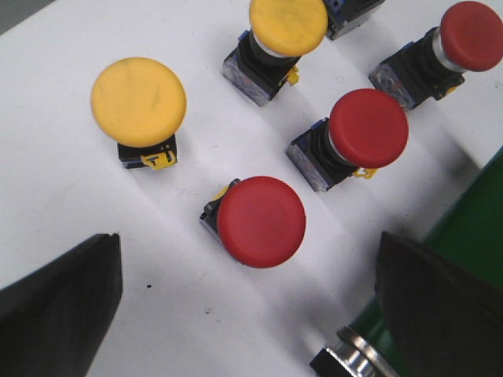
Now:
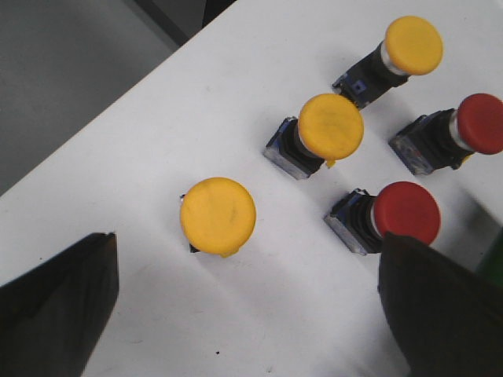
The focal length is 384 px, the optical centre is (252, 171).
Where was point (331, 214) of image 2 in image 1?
[292, 143]
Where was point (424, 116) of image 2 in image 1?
[410, 43]
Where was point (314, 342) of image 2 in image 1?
[263, 286]
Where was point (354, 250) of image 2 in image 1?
[316, 189]
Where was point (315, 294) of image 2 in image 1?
hidden
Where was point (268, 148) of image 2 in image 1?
[226, 62]
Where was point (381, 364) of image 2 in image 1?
[339, 317]
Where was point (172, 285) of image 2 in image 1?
[103, 206]
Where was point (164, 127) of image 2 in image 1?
[110, 32]
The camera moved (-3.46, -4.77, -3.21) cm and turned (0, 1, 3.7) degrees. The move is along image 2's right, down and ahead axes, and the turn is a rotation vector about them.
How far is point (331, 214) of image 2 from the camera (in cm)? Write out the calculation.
Same point in image 1: (292, 143)
Lens distortion: small
Without the rotation = (292, 143) rotated by (0, -1, -3.7) degrees = (283, 141)
Disparity in y = 141 − 214 = -73 px
Pixels from centre = 141 − 171 = -30 px
Depth = (focal length × move down − pixels from centre × move ahead) ÷ disparity = (384 × (-4.77) − (-30) × (-3.21)) ÷ (-73) = (-1831.68 − 96.3) ÷ (-73) = -1927.98 ÷ (-73) = 26.4 cm
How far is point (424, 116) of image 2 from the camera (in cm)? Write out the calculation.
Same point in image 1: (410, 43)
Lens distortion: small
Without the rotation = (410, 43) rotated by (0, -1, -3.7) degrees = (394, 34)
Disparity in y = 34 − 116 = -82 px
Pixels from centre = 34 − 171 = -137 px
Depth = (focal length × move down − pixels from centre × move ahead) ÷ disparity = (384 × (-4.77) − (-137) × (-3.21)) ÷ (-82) = (-1831.68 − 439.77) ÷ (-82) = -2271.45 ÷ (-82) = 27.7 cm
